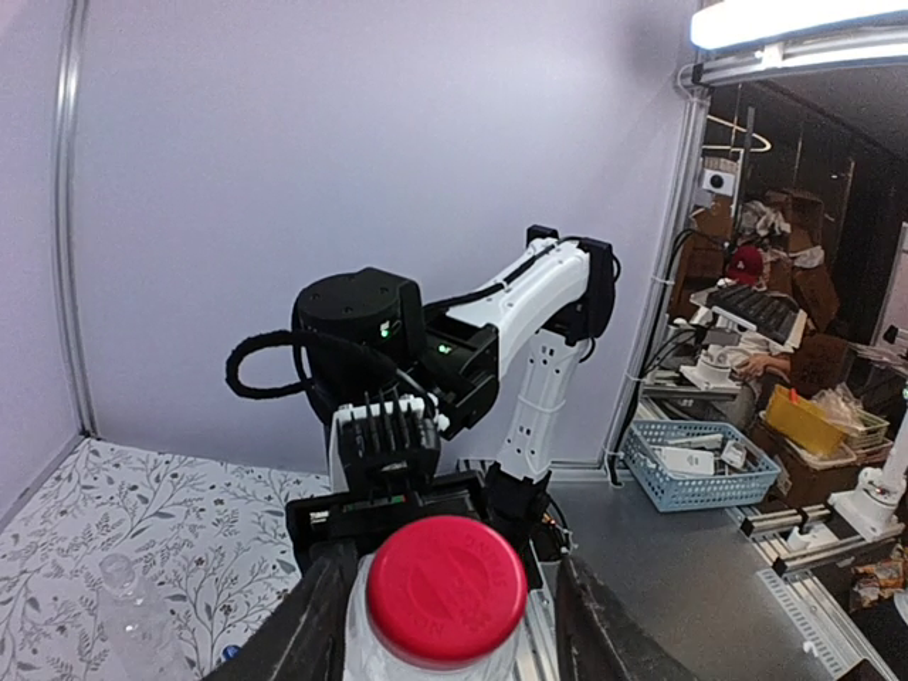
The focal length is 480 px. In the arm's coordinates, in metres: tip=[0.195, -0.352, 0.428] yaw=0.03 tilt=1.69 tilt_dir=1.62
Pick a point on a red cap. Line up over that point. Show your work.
Red cap: pixel (446, 589)
Where the gripper would land: (450, 579)
Gap right in the picture ~ -0.001 m
Gap up in the picture ~ -0.008 m
Picture right, in the arm's axes = (cos(yaw), sin(yaw)) = (cos(0.03), sin(0.03)) = (1.000, 0.030)
Picture up, in the arm's axes = (-sin(yaw), cos(yaw)) = (-0.030, 1.000)
Move = gap right * picture right + gap up * picture up = -0.001 * (1.000, 0.030) + (-0.008) * (-0.030, 1.000) = (-0.001, -0.008) m
Goal = tip + move = (0.195, -0.352) + (-0.001, -0.008) = (0.194, -0.360) m
Distance to move = sqrt((-0.001)**2 + (-0.008)**2) = 0.008 m
Lined up before moving (within 0.02 m)? 0.008 < 0.02, so yes
